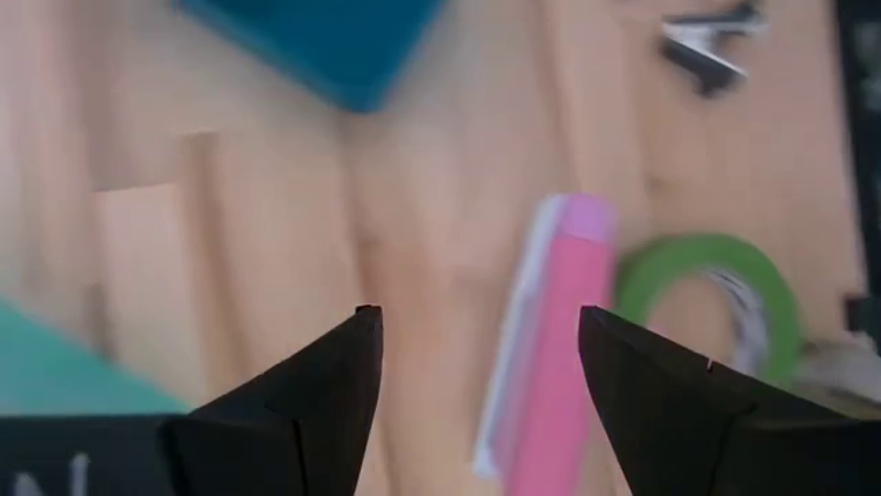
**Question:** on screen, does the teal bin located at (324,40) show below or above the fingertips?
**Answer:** above

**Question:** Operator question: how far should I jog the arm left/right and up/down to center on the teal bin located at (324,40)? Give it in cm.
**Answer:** left: 8 centimeters / up: 8 centimeters

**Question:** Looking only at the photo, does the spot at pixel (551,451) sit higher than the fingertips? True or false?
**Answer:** false

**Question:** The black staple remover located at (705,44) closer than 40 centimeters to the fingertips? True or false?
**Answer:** true

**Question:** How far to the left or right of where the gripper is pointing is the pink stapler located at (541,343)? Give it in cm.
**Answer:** right: 4 centimeters

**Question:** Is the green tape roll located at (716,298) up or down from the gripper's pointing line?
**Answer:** down

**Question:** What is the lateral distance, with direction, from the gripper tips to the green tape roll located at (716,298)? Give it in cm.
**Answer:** right: 17 centimeters

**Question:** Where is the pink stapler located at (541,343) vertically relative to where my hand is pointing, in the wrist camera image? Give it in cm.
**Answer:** down: 6 centimeters

